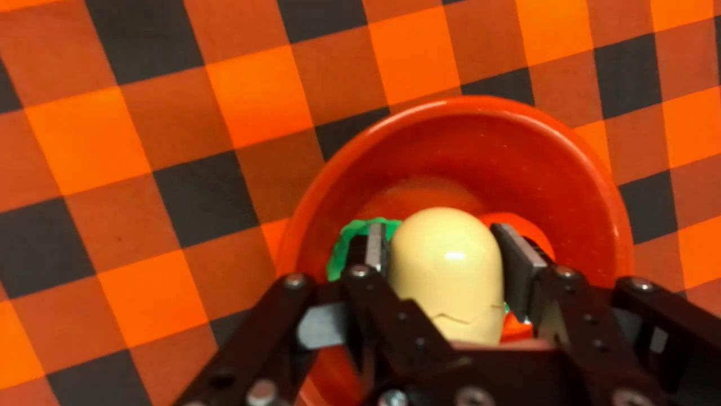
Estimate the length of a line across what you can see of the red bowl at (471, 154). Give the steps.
Physical size ≈ 13.6 cm
Opposite edges: (309, 186), (618, 192)
Size in pixels = √((618 - 309)² + (192 - 186)²) = 309 px
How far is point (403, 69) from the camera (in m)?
0.21
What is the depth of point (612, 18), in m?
0.23
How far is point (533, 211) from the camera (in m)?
0.22
